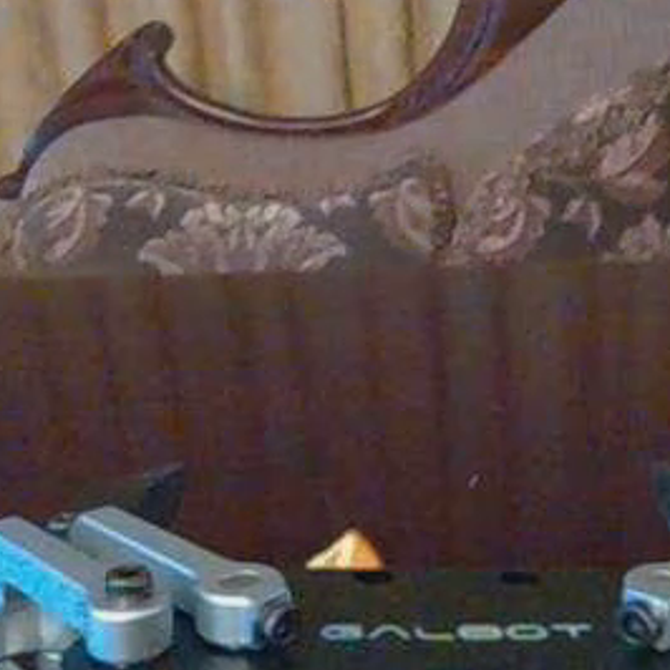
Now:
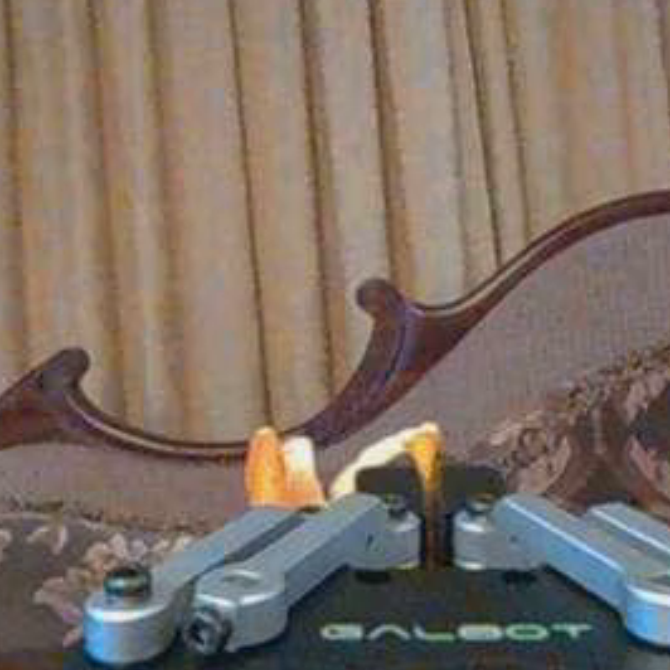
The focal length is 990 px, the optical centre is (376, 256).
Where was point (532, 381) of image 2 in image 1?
[622, 58]
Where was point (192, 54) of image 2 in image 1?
out of view
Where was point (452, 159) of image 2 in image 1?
out of view
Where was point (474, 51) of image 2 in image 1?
out of view
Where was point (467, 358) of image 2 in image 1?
[554, 35]
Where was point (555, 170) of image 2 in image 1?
out of view
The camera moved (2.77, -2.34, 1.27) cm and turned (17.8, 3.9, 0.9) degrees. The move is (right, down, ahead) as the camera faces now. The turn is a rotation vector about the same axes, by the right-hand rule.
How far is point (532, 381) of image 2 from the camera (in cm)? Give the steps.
Same point in image 1: (622, 58)
Lens distortion: small
Corrected for the turn = (622, 58) rotated by (-17.8, -3.9, -0.9) degrees = (548, 366)
Shift in x = 548 - 532 = 16 px
Pixels from centre = 548 - 376 = 172 px
Depth = (focal length × move right - pixels from centre × move ahead) / shift = (990 × 2.77 - 172 × 1.27) / 16 = (2742.3 - 218.44) / 16 = 2523.86 / 16 = 157.7 cm
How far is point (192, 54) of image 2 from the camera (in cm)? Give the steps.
Same point in image 1: out of view, so can't triangulate
Depth ≈ 225.6 cm
